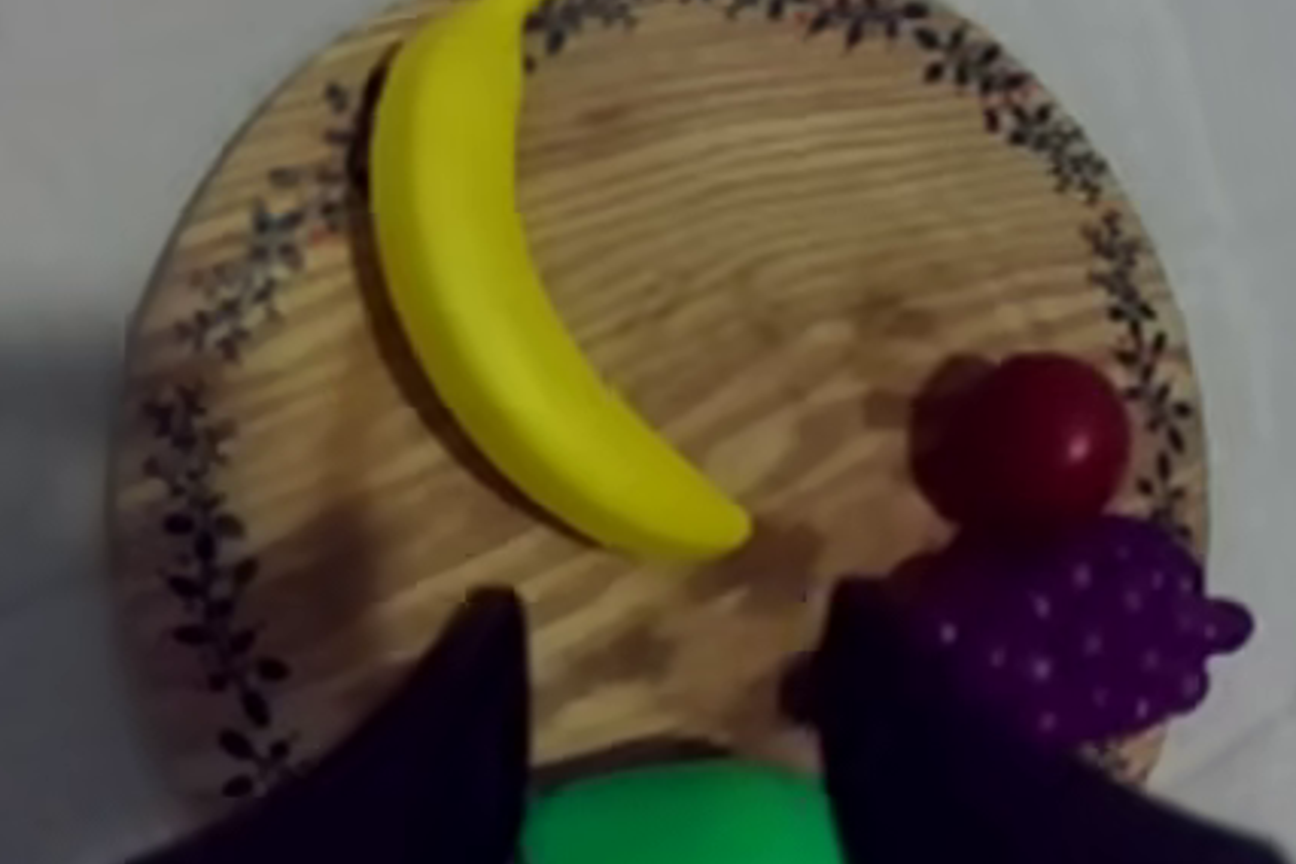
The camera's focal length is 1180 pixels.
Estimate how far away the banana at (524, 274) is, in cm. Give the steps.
Real size ≈ 13.3 cm
Opposite edges: (438, 16), (615, 544)
Size in the image = sqrt((615 - 438)^2 + (544 - 16)^2) = 557 px
Depth = focal length * real size / size in the image = 1180 * 13.3 / 557 = 28.2 cm
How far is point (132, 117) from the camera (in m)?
0.27
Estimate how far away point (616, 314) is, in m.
0.31
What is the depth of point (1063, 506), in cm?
30.8
